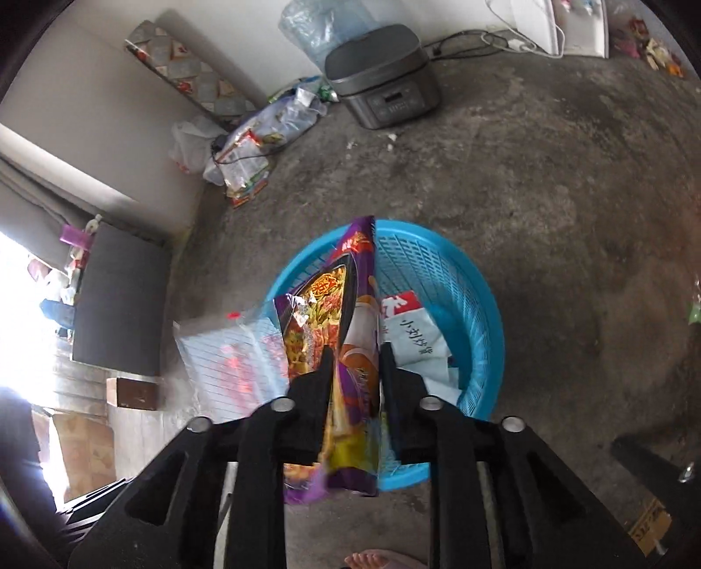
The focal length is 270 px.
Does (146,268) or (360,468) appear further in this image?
(146,268)

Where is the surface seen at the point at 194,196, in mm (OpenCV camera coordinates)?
(-726, -405, 997)

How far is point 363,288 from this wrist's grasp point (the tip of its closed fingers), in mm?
36

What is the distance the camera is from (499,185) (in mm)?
430

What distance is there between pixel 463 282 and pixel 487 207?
293 mm

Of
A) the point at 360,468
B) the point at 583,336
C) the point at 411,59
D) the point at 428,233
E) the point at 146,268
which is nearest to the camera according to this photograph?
the point at 360,468

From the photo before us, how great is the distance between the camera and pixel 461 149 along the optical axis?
488 millimetres

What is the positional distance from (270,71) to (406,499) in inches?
56.88

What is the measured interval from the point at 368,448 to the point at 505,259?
405mm

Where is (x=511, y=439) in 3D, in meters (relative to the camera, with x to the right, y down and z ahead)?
(0.044, 0.043, 0.058)

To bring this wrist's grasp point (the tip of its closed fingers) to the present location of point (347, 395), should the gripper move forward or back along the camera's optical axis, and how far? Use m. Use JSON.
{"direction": "back", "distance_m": 0.038}

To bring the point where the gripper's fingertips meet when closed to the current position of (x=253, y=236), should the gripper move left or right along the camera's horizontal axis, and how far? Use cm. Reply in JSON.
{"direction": "left", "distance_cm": 29.6}

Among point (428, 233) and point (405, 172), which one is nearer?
point (428, 233)

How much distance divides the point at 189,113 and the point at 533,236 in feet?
4.64

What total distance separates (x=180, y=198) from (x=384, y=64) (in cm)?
98.2

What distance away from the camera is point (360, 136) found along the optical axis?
2.099 ft

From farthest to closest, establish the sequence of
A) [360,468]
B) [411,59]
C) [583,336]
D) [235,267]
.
[235,267], [411,59], [583,336], [360,468]

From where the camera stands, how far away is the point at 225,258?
30.14 inches

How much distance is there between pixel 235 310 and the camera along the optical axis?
0.67m

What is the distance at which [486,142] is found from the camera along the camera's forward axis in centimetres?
46.4

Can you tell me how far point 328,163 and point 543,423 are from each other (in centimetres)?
73.6

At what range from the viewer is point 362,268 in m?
0.14

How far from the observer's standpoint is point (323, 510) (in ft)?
1.31

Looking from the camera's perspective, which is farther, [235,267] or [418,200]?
[235,267]

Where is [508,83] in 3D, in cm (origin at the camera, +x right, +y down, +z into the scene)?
(39.9, -53.8, 47.0)

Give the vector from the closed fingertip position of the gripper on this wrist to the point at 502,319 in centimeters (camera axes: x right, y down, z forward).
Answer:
(22.3, 1.4, 24.3)

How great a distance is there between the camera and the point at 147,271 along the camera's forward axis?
0.89m
